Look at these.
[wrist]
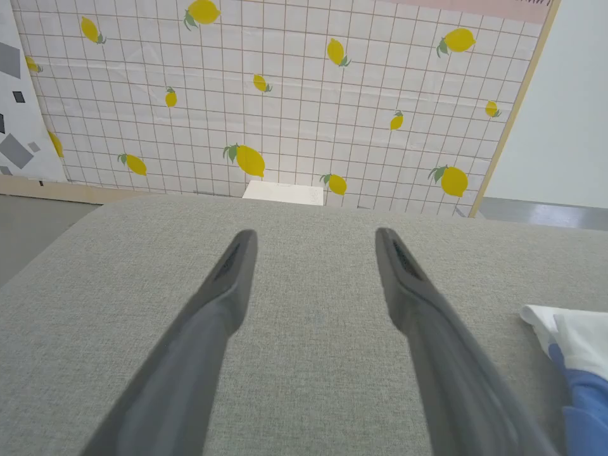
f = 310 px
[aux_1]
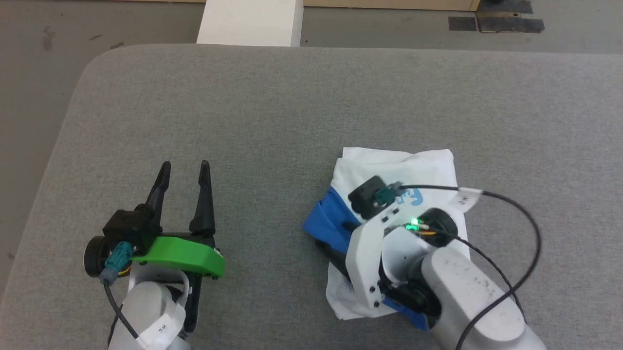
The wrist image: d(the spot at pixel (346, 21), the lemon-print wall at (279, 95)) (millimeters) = 231
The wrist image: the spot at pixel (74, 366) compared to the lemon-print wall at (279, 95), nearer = spot at pixel (74, 366)
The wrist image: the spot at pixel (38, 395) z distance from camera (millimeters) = 184
